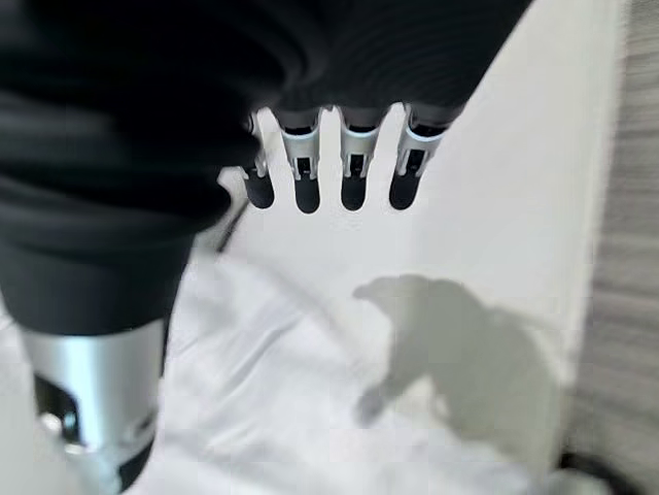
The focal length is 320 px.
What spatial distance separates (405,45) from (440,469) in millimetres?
266

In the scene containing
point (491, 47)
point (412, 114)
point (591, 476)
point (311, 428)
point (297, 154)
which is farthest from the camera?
point (311, 428)

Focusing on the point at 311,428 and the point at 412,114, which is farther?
the point at 311,428

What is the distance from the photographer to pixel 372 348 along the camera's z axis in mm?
281

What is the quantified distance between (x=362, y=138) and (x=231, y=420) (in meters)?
0.286

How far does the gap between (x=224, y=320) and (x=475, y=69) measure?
0.322 m

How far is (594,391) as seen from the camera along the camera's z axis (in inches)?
8.32

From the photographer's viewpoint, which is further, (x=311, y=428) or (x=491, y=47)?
(x=311, y=428)

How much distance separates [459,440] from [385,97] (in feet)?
0.807

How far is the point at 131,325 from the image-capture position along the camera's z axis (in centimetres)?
6.1

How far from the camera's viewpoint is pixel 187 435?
1.078 feet

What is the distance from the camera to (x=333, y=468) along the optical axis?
0.263m

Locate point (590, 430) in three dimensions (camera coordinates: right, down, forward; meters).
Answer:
(0.177, 0.107, 0.207)

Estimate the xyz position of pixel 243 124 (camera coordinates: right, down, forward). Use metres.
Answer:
(-0.013, -0.025, 0.059)

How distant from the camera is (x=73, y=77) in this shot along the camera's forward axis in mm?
41

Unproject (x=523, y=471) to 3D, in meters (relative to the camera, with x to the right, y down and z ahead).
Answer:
(0.139, 0.138, 0.215)

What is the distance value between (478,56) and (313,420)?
0.280m

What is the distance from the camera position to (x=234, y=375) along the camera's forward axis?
0.323 meters

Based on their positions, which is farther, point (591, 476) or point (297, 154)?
point (591, 476)

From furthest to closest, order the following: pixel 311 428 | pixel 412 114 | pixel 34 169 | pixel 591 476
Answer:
pixel 311 428, pixel 591 476, pixel 412 114, pixel 34 169

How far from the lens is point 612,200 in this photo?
0.766ft

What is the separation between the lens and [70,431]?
0.203 feet

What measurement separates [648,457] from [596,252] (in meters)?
0.131
